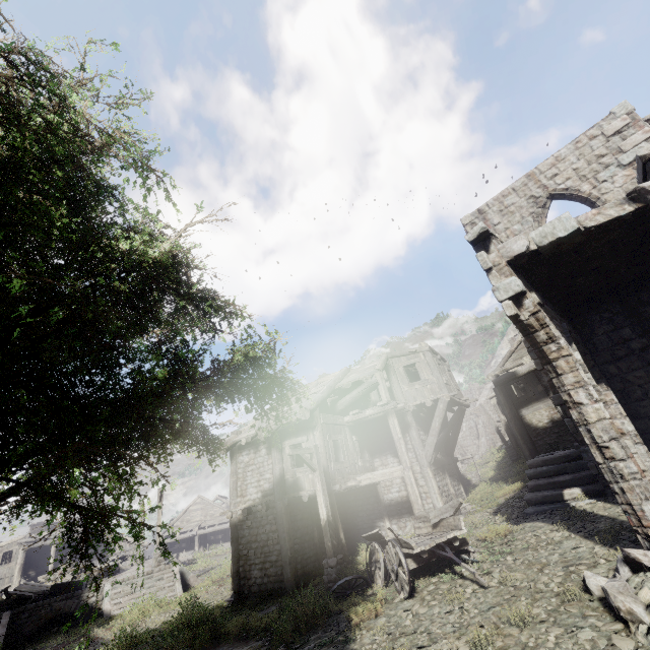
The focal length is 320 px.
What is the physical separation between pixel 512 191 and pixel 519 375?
37.7ft

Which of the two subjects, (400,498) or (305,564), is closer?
(305,564)

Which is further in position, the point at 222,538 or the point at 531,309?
the point at 222,538

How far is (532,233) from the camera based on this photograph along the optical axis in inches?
275

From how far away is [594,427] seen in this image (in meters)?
6.11

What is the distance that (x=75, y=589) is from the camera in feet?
63.8

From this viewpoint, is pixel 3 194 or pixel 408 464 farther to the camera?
pixel 408 464

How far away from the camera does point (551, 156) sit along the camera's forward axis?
12023 millimetres

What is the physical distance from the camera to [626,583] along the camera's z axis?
467 centimetres

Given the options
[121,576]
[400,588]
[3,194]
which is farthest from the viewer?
[121,576]

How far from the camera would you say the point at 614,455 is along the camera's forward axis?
5875mm

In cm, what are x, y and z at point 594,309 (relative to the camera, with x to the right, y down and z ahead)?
(859, -50, 1035)

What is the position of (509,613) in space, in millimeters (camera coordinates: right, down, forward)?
(2951, 4626, 5203)

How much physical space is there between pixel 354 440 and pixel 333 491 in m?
3.58

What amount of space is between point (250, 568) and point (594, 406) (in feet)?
44.6

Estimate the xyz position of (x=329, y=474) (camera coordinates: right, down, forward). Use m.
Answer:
(0.18, 6.04, 13.11)

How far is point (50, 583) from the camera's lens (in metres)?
20.0

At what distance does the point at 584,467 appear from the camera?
36.3 ft

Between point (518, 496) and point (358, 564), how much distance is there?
24.7 feet

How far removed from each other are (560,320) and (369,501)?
1244 centimetres

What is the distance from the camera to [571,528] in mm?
8227

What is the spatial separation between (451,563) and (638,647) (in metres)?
5.47

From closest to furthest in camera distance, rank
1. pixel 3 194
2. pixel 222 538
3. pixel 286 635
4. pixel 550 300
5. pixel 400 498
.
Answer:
pixel 3 194, pixel 286 635, pixel 550 300, pixel 400 498, pixel 222 538
